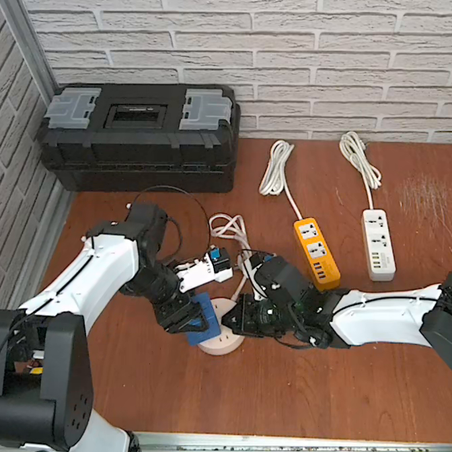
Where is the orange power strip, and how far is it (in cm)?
(323, 264), 98.1 cm
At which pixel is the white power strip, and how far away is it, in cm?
(383, 266), 98.1 cm
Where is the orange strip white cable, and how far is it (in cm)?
(273, 183), 110.1 cm
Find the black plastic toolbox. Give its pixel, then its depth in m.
(157, 138), 1.006 m
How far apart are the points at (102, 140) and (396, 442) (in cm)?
79.6
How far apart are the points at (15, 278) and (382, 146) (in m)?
0.891
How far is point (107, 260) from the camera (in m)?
0.584
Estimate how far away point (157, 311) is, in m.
0.782
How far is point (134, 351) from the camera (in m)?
0.901
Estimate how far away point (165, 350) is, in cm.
89.4
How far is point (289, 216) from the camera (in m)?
1.093
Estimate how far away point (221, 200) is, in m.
1.122
